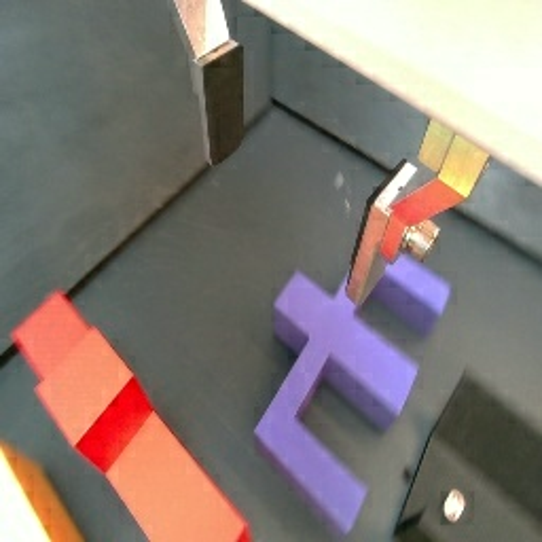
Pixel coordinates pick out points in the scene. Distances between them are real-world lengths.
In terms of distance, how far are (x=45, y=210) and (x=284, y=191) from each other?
0.216 meters

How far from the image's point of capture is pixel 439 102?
0.065 m

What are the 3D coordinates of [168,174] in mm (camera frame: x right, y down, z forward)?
(-96, -74, 330)

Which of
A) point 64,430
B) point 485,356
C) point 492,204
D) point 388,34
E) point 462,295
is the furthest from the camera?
point 492,204

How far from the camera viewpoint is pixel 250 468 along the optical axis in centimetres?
22.2

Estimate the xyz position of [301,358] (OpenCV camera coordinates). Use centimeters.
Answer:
(2.5, 4.4, 22.6)

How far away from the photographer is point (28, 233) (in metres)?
0.261

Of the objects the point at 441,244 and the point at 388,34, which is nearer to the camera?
the point at 388,34

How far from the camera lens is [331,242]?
31.4 cm

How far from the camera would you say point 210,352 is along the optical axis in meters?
0.262

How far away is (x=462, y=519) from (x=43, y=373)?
25.5cm

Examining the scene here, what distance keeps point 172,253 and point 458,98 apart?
27.5cm

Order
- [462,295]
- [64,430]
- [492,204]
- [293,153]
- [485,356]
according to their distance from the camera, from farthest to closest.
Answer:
1. [293,153]
2. [492,204]
3. [462,295]
4. [485,356]
5. [64,430]

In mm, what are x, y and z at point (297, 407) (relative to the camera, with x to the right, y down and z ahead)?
(21, 64, 211)

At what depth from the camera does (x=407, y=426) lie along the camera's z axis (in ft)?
0.768

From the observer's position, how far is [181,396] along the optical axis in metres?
0.245

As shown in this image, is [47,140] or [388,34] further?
[47,140]

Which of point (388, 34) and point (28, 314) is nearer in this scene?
point (388, 34)

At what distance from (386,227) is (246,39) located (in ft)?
1.096

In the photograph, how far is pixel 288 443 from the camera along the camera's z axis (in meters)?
0.200

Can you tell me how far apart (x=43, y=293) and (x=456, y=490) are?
32.1 cm

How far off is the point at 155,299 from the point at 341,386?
0.533 feet

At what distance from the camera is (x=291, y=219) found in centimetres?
32.7
